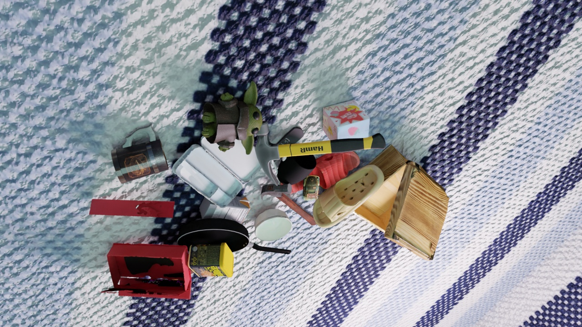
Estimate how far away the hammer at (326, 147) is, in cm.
104.2
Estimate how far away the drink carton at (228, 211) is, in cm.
117.8
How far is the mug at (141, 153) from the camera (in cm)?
95.2
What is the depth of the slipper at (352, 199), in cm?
125.3
